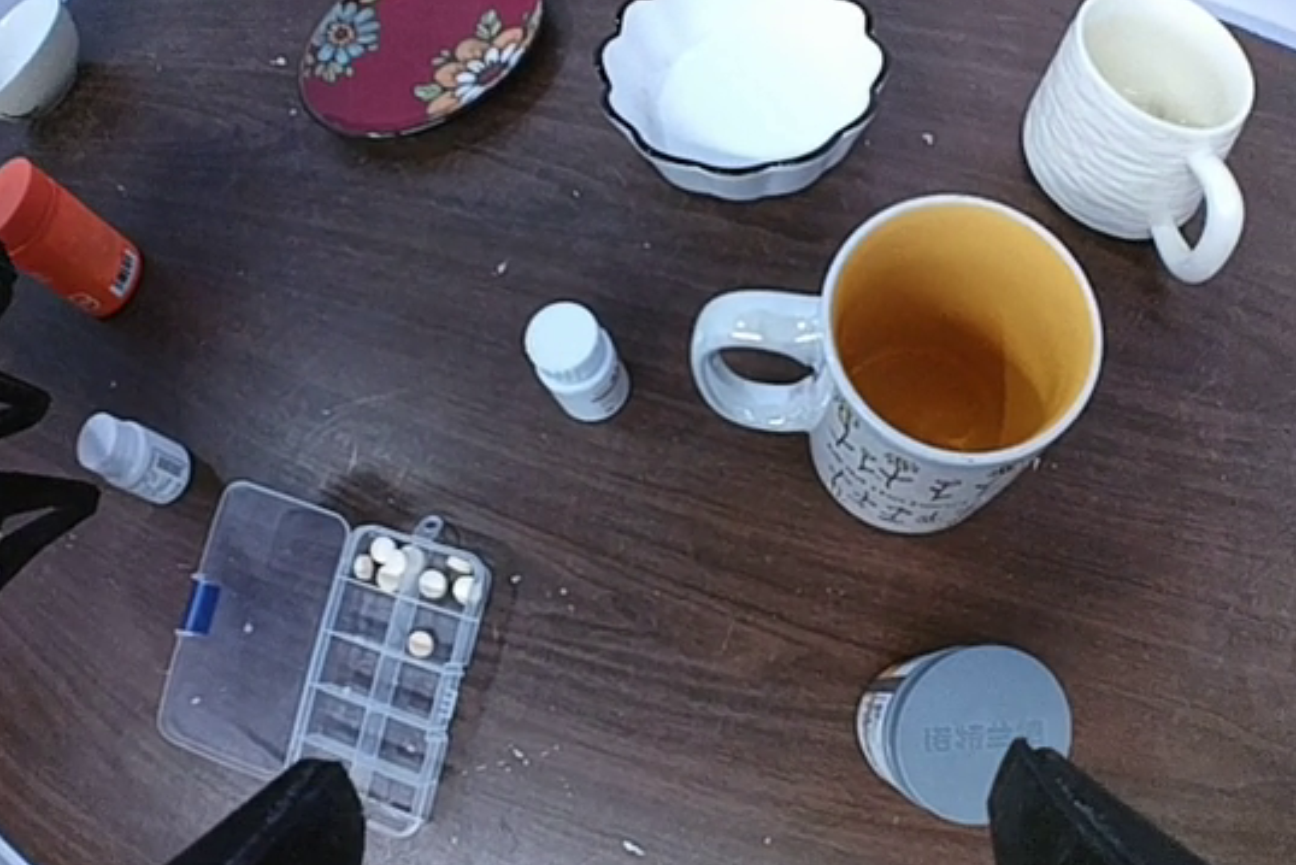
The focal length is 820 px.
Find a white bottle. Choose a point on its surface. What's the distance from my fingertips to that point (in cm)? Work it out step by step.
Where the fingertips would meet: pixel (675, 810), depth ≈ 9.2 cm
White bottle: pixel (572, 355), depth ≈ 31.1 cm
Forward = object depth - fingertip depth = 31.1 - 9.2 = 21.9 cm
Right of the fingertips ≈ -3.6 cm
Down from the fingertips ≈ -6.1 cm
Straight-line distance = √(forward² + right² + down²) = √(21.9² + (-3.6)² + (-6.1)²) = 23.0 cm
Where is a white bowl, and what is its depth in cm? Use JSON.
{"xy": [743, 78], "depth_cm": 40.6}
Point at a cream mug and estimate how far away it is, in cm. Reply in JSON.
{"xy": [947, 343], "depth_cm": 32.2}
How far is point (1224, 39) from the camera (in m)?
0.297
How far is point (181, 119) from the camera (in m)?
0.481
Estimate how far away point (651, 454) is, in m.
0.353
